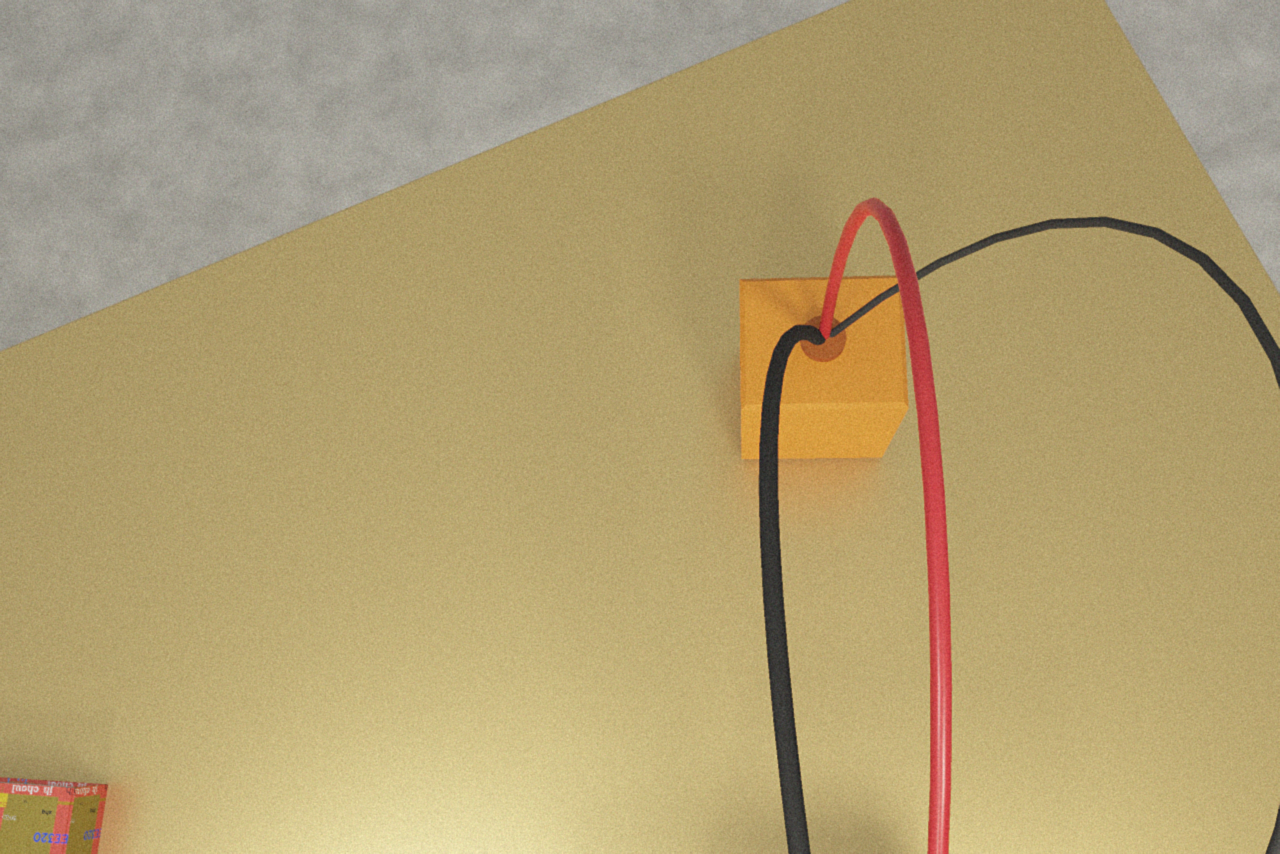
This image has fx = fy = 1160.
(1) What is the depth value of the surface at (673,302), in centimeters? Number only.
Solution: 57.1
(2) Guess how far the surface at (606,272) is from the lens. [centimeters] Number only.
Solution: 57.8
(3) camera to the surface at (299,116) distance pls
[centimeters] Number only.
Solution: 161.4
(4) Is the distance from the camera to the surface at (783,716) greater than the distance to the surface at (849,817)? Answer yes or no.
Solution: no
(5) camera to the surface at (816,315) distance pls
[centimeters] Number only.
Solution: 46.4
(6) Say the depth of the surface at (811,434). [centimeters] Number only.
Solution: 49.8
